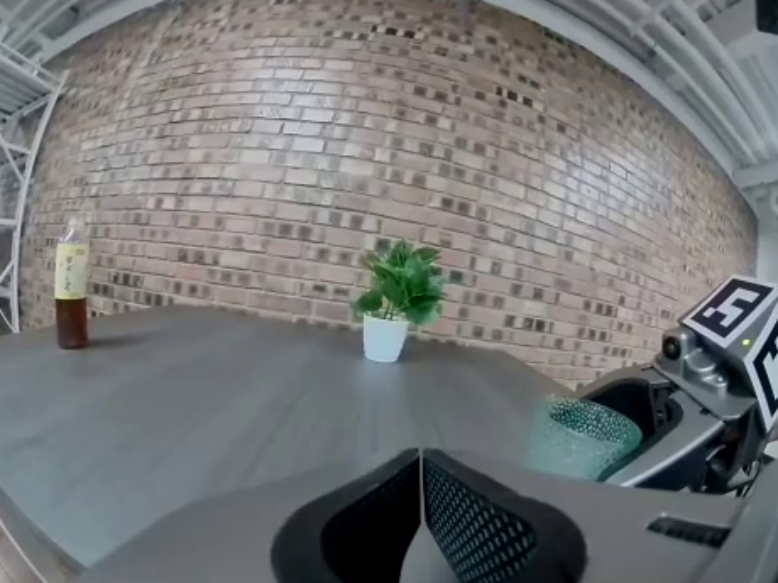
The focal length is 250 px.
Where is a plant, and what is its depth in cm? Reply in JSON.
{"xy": [406, 288], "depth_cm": 50.8}
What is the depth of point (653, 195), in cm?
98.6
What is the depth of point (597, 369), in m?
1.04
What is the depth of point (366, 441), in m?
0.26
